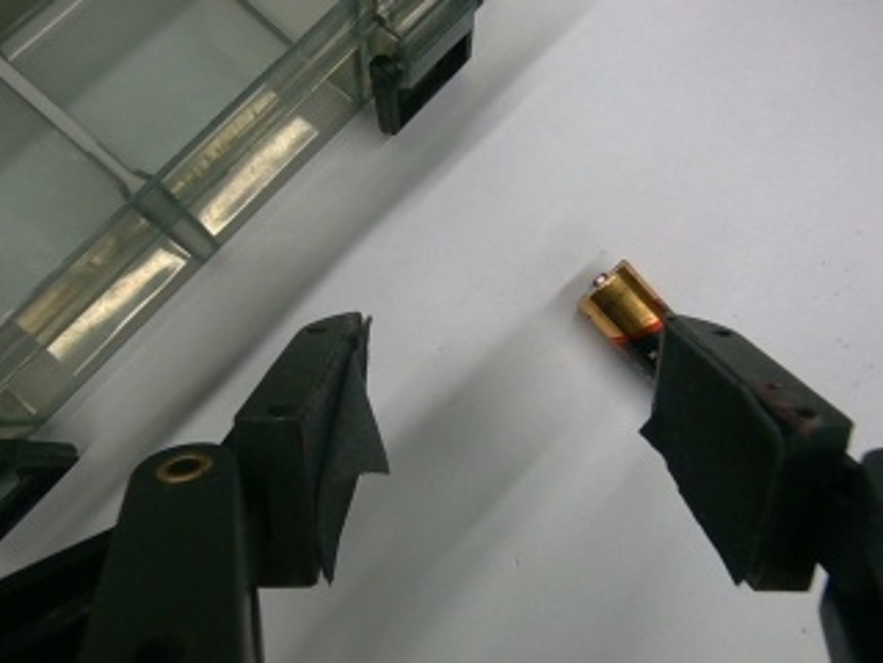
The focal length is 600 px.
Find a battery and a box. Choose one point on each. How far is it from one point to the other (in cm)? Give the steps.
Battery: pixel (619, 305), depth ≈ 12.6 cm
Box: pixel (73, 178), depth ≈ 12.5 cm
Difference in the image plane ≈ 11.8 cm
Depth difference = 12.6 - 12.5 = 0.1 cm
Total distance = √(difference in the image plane² + depth difference²) = √(11.8² + 0.1²) = 11.8 cm
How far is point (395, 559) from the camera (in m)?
0.12
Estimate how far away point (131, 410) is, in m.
0.12
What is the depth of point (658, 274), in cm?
13.9
